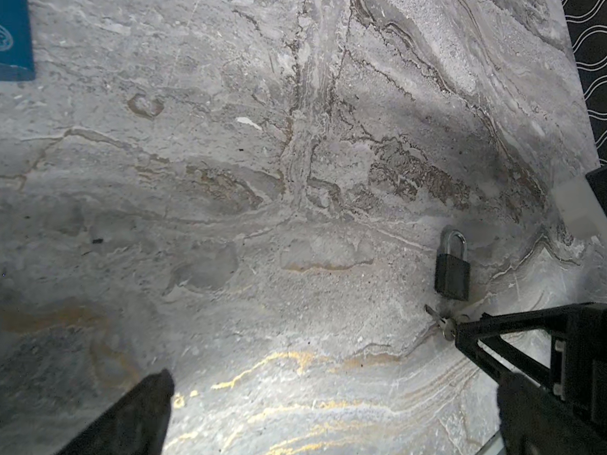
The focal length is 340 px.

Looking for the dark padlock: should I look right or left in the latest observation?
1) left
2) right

2)

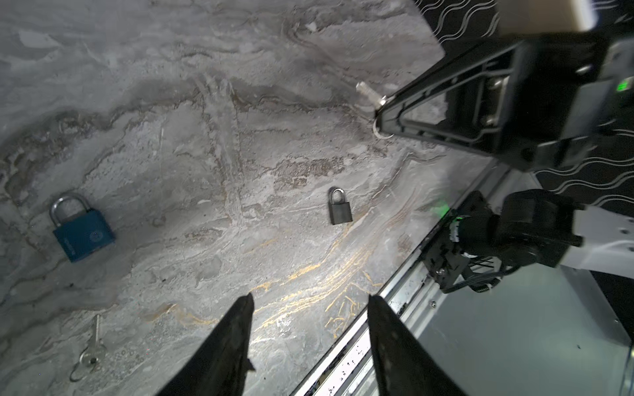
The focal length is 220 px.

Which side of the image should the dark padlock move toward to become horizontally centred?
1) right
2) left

1)

